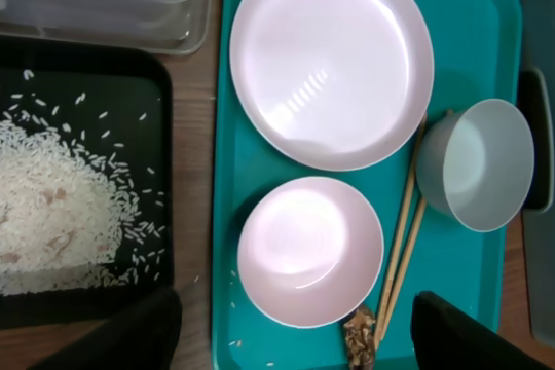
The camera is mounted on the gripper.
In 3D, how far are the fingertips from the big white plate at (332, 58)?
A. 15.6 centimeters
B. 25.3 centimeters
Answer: B
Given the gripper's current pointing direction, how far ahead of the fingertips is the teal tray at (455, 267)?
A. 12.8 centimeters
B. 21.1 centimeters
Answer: B
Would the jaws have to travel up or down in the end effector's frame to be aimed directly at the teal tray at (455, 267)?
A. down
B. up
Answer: A
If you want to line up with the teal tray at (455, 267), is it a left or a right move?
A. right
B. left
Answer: A
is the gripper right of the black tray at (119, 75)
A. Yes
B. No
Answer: A
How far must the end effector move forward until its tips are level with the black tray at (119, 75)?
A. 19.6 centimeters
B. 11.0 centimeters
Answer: A
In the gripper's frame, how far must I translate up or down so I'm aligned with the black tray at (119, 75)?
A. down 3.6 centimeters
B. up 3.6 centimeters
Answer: B
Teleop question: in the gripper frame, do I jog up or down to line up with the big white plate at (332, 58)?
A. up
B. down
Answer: A
